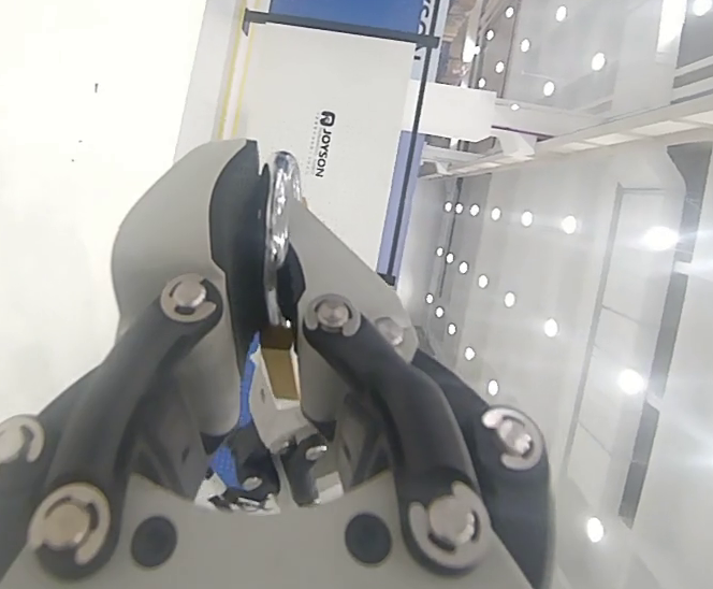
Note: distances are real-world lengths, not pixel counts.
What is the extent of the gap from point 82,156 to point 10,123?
102 millimetres

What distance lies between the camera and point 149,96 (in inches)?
18.92

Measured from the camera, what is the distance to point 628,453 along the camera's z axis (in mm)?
5386

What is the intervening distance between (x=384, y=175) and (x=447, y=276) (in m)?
5.45

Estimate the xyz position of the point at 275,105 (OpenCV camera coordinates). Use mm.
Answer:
(-481, -1138, 2984)

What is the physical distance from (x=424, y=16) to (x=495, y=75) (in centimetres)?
455.6

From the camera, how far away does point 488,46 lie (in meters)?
6.87

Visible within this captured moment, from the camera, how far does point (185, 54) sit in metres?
0.54

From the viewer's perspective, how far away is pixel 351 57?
2912 mm

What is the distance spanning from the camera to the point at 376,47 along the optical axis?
2.90 metres

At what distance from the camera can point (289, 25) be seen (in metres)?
2.87

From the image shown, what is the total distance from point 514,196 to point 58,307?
725.8 centimetres

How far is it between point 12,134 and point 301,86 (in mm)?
2901

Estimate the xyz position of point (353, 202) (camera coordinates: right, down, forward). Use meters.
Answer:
(-0.010, -0.548, 3.105)

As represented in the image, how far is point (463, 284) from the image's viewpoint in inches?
328.85

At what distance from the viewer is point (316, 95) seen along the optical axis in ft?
9.72

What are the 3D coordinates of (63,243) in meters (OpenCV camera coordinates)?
(-0.245, -0.038, 0.403)
